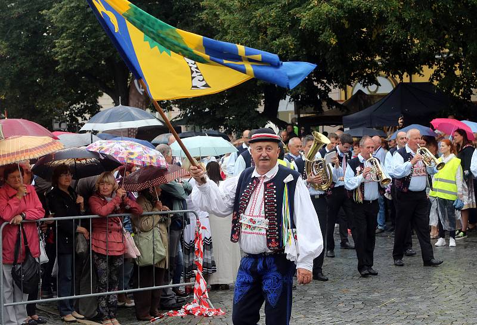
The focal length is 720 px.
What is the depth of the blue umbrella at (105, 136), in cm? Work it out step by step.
Edge pixels: (97, 136), (118, 136)
Physical size ~ 40.5 cm
Apparent size = 118 - 97 = 21 px
Distance = focal length * physical size / apparent size = 720 * 40.5 / 21 = 1388.6 cm
